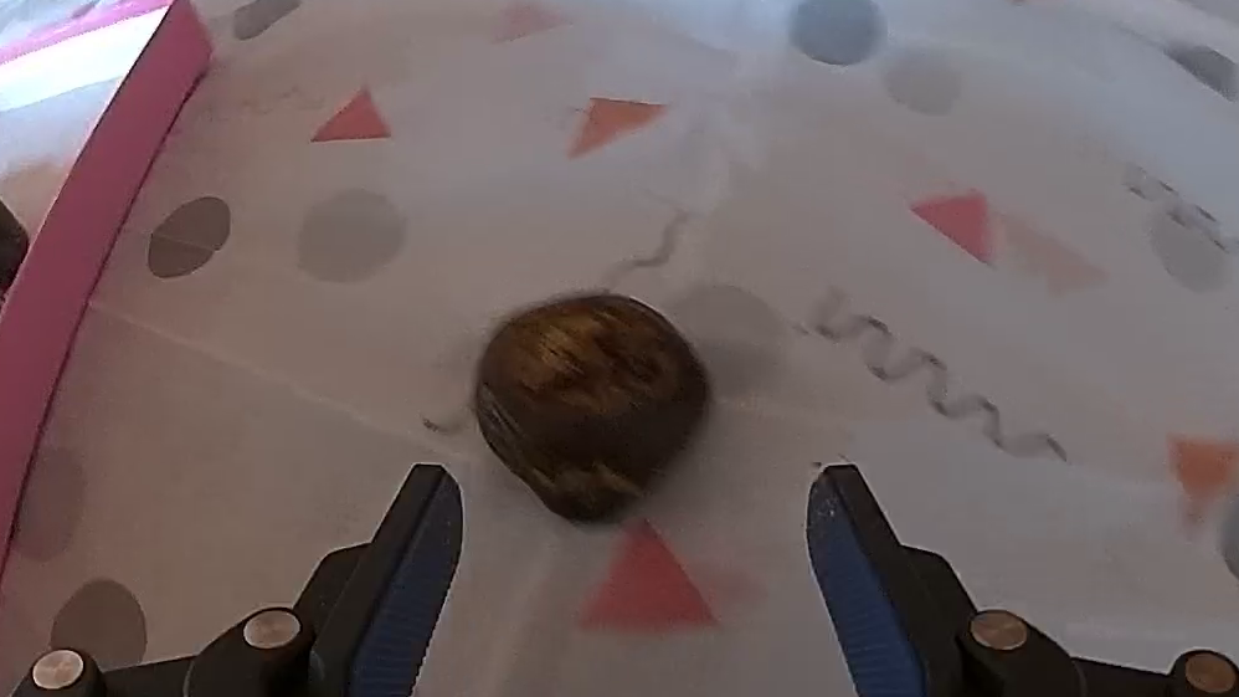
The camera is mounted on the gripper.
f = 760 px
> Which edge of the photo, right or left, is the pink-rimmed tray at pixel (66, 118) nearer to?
left
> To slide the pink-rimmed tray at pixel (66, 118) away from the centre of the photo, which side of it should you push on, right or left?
right
